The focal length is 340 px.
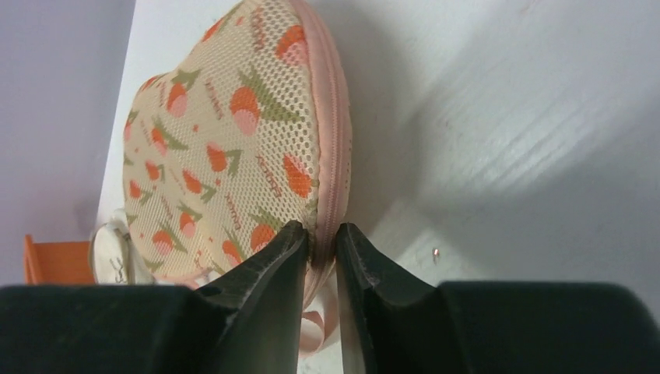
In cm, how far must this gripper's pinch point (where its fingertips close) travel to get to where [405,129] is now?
6.2

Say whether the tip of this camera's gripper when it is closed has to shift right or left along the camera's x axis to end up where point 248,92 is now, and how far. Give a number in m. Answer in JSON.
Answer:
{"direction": "left", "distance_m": 0.035}

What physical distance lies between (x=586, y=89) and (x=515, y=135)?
0.026m

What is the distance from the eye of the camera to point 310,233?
0.461ft

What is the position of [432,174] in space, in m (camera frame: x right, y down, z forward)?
(0.048, -0.006, 0.154)

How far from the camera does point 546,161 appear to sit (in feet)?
0.400

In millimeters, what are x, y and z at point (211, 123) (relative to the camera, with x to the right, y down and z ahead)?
(-66, -36, 191)

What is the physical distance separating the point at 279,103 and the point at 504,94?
0.299ft

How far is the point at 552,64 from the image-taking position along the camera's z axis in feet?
0.386

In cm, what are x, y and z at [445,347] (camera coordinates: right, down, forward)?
(1.1, 1.5, 3.2)

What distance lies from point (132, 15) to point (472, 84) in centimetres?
43.9

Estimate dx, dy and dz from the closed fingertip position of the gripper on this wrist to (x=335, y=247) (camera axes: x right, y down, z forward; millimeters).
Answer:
(6, 8, -6)

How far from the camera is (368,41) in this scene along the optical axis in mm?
172

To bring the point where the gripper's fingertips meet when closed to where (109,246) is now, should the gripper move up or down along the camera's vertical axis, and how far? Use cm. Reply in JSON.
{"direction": "down", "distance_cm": 6.7}

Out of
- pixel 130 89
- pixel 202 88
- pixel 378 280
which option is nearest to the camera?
pixel 378 280

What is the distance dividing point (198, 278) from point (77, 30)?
352 mm

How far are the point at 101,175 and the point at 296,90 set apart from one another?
0.607 m

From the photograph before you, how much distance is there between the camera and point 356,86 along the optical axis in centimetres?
18.0

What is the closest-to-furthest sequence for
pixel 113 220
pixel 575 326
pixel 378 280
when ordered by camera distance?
pixel 575 326
pixel 378 280
pixel 113 220

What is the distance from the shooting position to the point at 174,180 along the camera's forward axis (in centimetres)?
23.9

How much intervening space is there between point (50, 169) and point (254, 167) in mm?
553

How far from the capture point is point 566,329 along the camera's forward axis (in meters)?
0.031

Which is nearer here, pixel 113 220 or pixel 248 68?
pixel 248 68

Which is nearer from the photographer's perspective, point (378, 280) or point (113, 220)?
point (378, 280)

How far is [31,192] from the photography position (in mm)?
556

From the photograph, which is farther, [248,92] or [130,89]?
[130,89]

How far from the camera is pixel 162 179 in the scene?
25.6 centimetres
